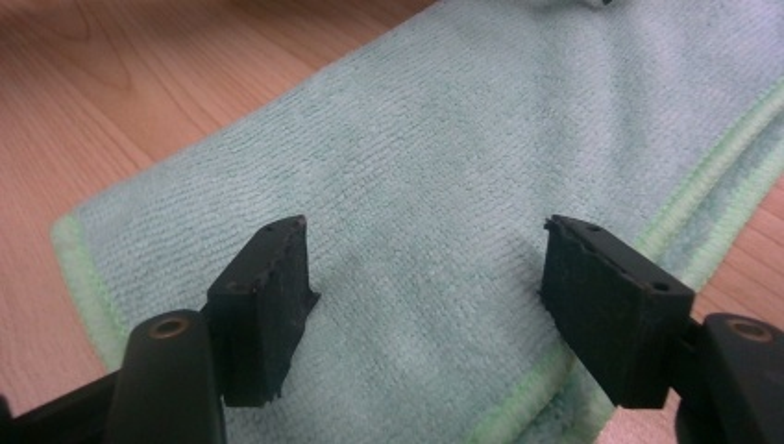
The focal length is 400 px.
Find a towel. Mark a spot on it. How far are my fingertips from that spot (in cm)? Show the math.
Where the fingertips would meet: at (423, 245), depth ≈ 11.2 cm
Towel: at (520, 110), depth ≈ 14.2 cm
Ahead = object depth - fingertip depth = 14.2 - 11.2 = 3.0 cm
Right of the fingertips ≈ 3.7 cm
Down from the fingertips ≈ -4.6 cm
Straight-line distance = √(ahead² + right² + down²) = √(3.0² + 3.7² + (-4.6)²) = 6.6 cm
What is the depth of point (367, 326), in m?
0.101
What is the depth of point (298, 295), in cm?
8.6
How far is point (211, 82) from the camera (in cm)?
15.2
